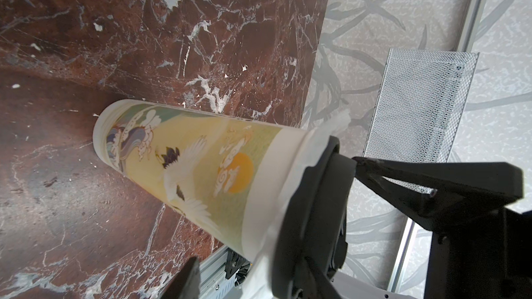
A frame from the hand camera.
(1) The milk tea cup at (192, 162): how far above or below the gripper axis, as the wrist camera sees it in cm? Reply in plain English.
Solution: Approximately 2.1 centimetres up.
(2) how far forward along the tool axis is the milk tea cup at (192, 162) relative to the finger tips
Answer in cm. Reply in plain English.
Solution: The milk tea cup at (192, 162): 4.4 centimetres.
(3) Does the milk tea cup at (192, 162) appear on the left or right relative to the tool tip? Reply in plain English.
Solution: Left, as far as I can tell.
